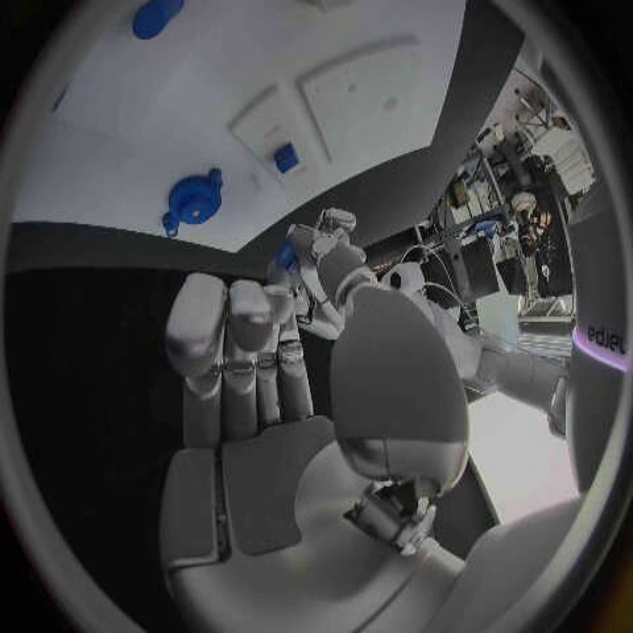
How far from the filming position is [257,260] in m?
0.437

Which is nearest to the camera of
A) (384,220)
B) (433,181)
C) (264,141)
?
(264,141)

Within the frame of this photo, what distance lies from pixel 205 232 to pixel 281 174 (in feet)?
0.455

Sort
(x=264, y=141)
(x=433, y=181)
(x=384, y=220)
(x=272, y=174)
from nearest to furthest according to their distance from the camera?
(x=264, y=141) < (x=272, y=174) < (x=433, y=181) < (x=384, y=220)

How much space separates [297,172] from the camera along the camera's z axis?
0.654 ft

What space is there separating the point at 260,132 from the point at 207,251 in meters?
0.222

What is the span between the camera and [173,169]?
117 millimetres

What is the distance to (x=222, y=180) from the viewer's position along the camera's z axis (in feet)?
0.534

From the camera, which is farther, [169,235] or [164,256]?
[164,256]

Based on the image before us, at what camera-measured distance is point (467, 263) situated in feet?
2.723

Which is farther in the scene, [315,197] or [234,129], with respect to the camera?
[315,197]

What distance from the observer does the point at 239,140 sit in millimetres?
127

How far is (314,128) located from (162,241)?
24.1cm

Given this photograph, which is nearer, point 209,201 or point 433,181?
point 209,201

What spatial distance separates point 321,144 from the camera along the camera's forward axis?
16.7 cm

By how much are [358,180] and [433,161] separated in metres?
0.156

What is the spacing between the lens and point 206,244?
0.263 m

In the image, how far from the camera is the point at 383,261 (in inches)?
55.89

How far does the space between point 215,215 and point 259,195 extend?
6.5cm

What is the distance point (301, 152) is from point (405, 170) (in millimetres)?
208

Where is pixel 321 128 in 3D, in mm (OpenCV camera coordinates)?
(10, -157, 146)

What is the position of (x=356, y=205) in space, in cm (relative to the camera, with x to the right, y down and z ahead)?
(9.5, -18.7, 33.8)

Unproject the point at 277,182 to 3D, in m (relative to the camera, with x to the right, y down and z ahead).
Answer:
(-0.044, -0.140, 0.205)
